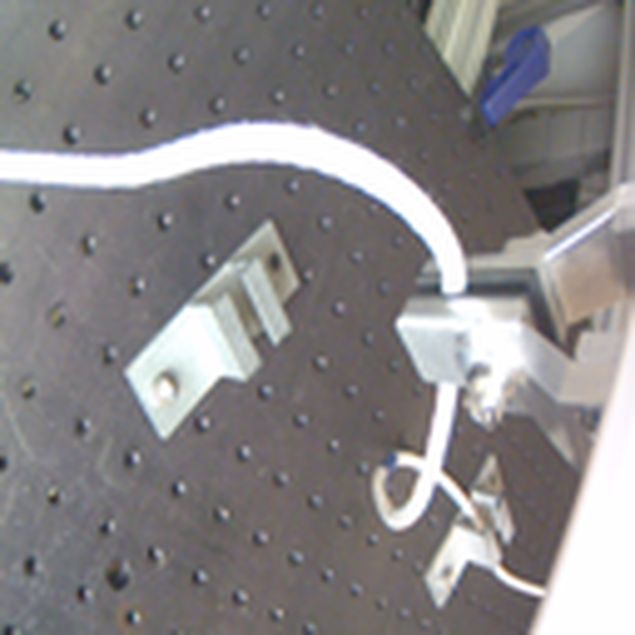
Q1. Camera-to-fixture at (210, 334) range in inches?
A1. around 8.6in

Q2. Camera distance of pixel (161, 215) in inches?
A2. around 8.7in

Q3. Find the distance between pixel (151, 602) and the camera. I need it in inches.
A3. around 8.5in

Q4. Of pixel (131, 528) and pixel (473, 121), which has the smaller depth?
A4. pixel (131, 528)

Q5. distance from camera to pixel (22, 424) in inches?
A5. around 7.2in

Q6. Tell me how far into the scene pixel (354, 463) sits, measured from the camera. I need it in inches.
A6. around 11.3in

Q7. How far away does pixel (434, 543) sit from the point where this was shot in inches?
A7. around 13.1in

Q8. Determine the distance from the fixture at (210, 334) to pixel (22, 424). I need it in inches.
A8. around 3.3in

